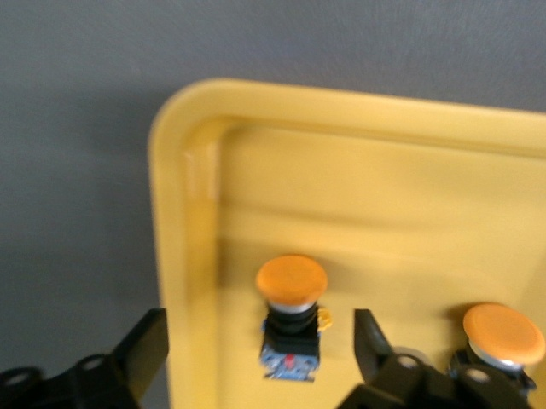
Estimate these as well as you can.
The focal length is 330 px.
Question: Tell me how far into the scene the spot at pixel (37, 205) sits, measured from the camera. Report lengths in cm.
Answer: about 21.2 cm

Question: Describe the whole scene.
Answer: A yellow tray with rounded corners sits on a dark grey surface. Inside it are two push buttons with round orange caps and black bodies, one of them showing a blue block at its base. Black gripper fingers reach in from the bottom edge of the photo.

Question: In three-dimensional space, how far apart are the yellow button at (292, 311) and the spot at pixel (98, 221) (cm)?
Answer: about 13.6 cm

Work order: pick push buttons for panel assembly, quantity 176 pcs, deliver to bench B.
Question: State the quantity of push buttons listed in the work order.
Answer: The work order lists 176 pcs.

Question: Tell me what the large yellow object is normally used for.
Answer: Holding or carrying small items.

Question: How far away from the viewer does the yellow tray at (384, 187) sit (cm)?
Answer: about 18.0 cm

